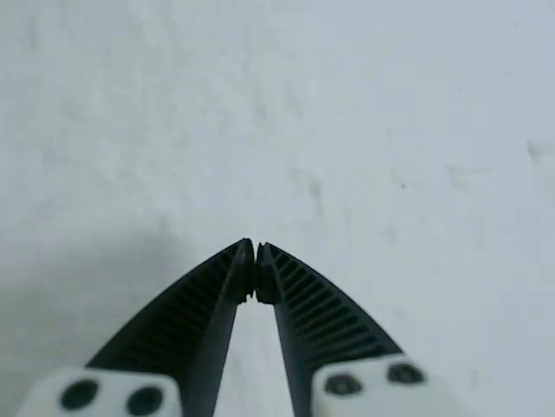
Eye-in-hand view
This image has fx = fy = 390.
farther one between point (x=432, y=307) and point (x=532, y=123) ... point (x=532, y=123)
depth reading for point (x=42, y=82) ... 16 cm
direct distance point (x=50, y=266)–point (x=431, y=25) ... 24 cm
point (x=431, y=25) or point (x=249, y=208) farther away ... point (x=431, y=25)
point (x=50, y=266) depth (from camera) ... 15 cm
point (x=425, y=331) distance to camera ... 20 cm
